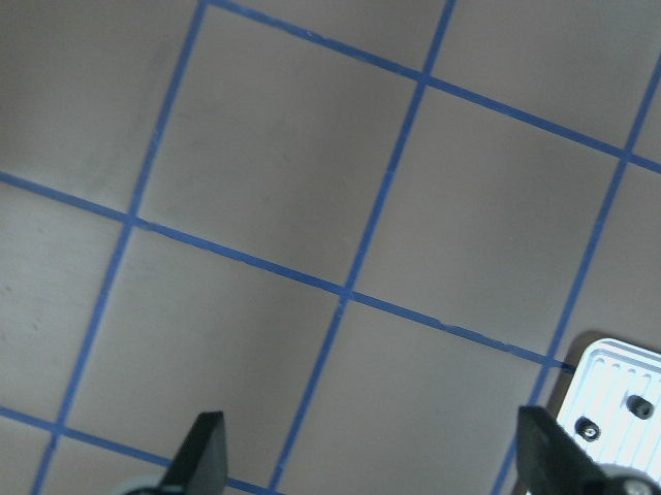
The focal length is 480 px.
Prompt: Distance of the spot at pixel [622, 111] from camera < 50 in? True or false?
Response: true

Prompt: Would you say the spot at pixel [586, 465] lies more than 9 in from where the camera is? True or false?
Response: false

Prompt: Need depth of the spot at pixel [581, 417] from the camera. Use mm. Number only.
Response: 535

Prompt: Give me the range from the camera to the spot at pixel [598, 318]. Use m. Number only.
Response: 0.526

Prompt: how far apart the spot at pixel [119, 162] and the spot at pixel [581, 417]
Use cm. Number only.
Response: 56.8

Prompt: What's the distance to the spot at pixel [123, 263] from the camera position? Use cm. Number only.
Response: 49.5

